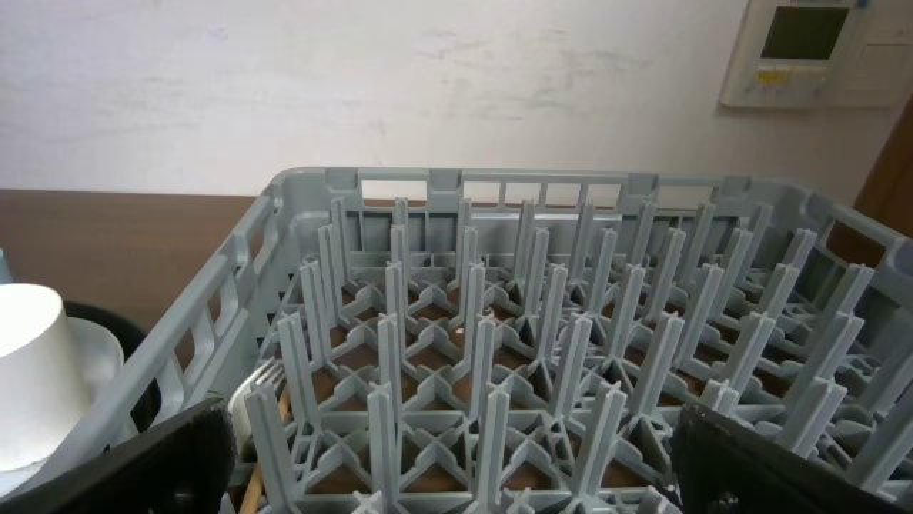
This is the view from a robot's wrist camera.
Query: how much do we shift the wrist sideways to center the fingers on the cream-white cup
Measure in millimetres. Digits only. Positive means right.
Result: -225
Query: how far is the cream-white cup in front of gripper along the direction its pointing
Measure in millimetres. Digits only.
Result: 123
